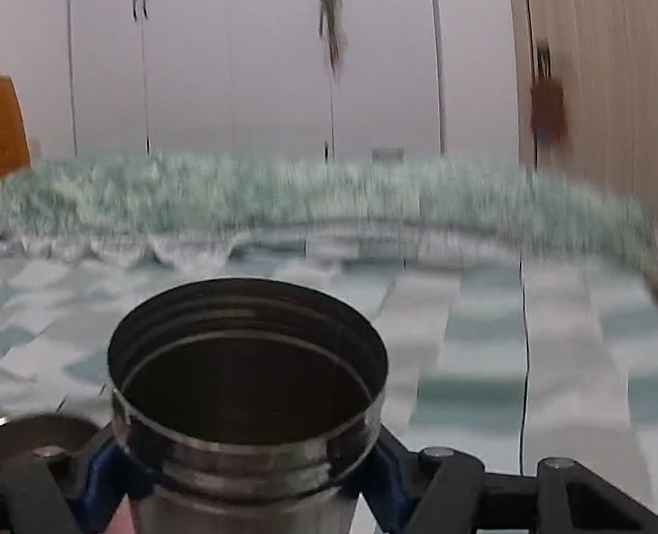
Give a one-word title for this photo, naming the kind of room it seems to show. Bedroom
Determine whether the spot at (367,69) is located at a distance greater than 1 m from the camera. Yes.
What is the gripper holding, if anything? An open metal container
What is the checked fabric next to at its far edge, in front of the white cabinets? The checked fabric is next to a fluffy-looking green and white patterned cloth.
